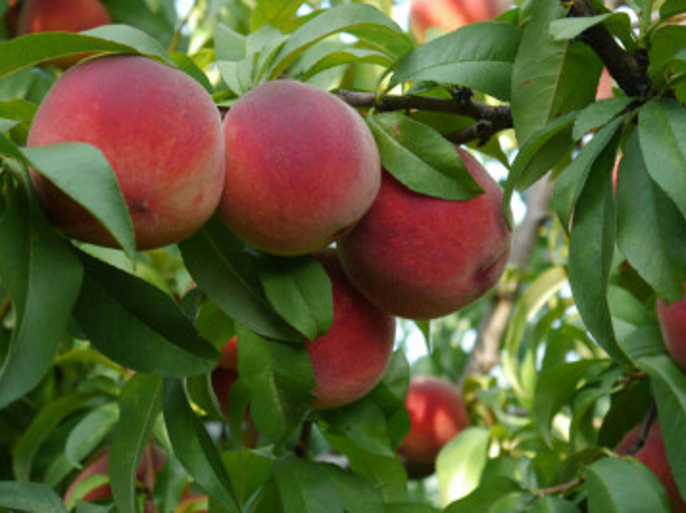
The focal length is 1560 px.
width (the ripe peach at 137,146): 7.4 cm.
range the green leaf at 594,252 to the ripe peach at 137,146: 19.1 cm.
camera range to the green leaf at 594,252: 63.5 cm.
